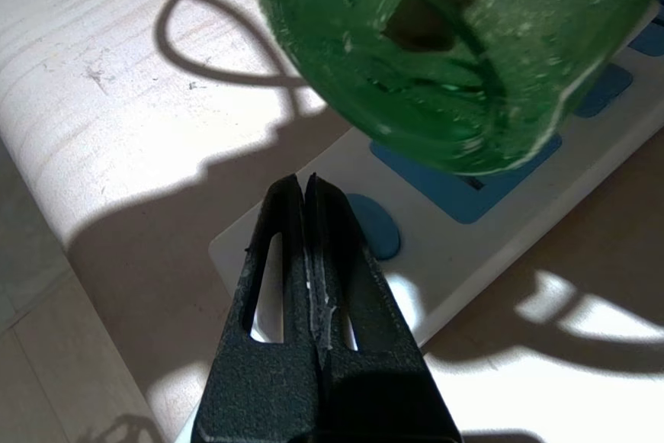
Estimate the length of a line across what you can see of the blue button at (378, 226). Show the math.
Actual span ≈ 1.8 cm
Opposite edges: (364, 195), (393, 256)
Span in pixels = √((393 - 364)² + (256 - 195)²) = 68 px
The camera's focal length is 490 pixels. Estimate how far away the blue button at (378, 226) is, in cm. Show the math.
Distance = focal length × actual span / span in pixels = 490 × 1.8 / 68 = 13.0 cm
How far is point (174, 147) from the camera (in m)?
0.198
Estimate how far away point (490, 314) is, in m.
0.148
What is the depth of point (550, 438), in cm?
13.5
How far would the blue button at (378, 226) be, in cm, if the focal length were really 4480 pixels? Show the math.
Distance = focal length × actual span / span in pixels = 4480 × 1.8 / 68 = 118.6 cm
